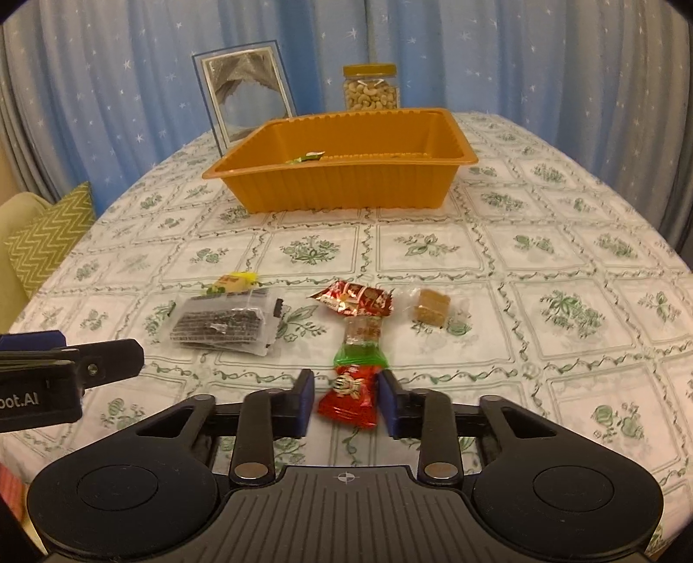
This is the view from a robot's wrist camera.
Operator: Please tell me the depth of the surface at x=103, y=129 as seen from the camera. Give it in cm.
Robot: 78.7 cm
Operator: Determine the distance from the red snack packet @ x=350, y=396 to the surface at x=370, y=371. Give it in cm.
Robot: 1.7 cm
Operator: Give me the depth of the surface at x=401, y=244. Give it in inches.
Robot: 10.5 in
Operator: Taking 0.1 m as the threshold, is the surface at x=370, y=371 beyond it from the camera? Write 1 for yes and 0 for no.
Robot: 1
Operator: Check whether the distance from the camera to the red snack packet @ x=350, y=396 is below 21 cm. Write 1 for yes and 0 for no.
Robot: 1
